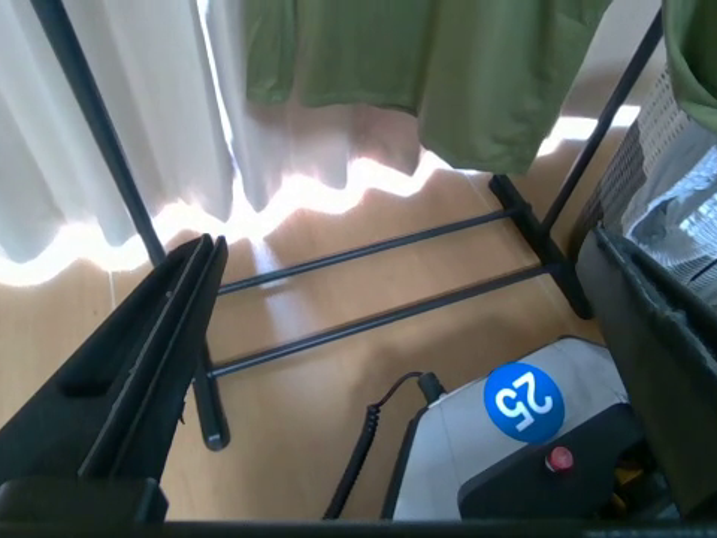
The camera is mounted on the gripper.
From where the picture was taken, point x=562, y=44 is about 47.8cm away.
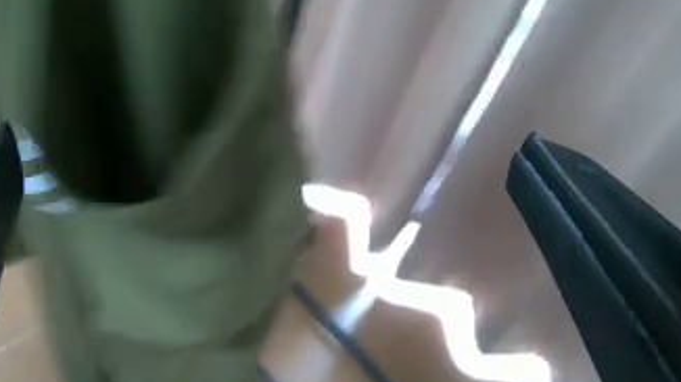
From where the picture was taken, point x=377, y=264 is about 126.2cm away.
